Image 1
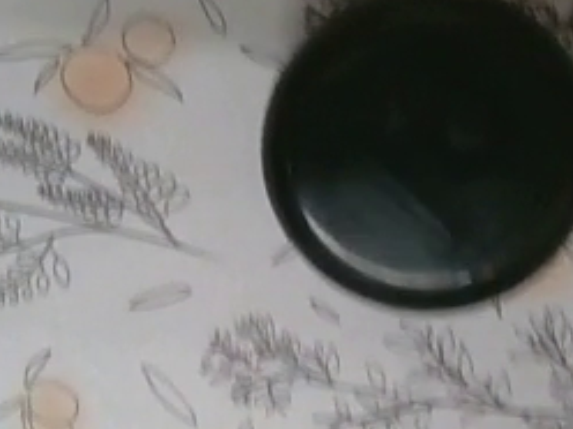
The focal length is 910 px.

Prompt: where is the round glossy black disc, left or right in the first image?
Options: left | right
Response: right

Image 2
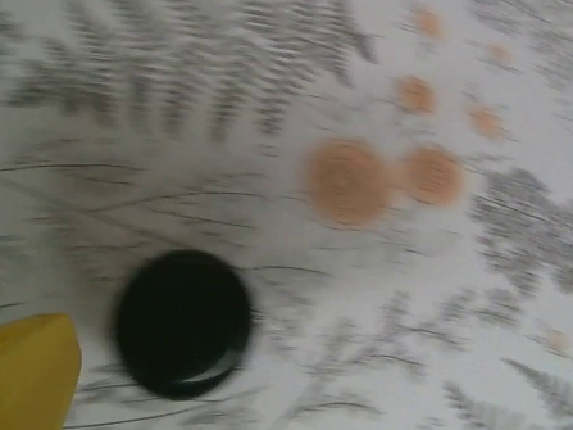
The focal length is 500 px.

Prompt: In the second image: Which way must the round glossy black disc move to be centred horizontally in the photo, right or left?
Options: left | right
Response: right

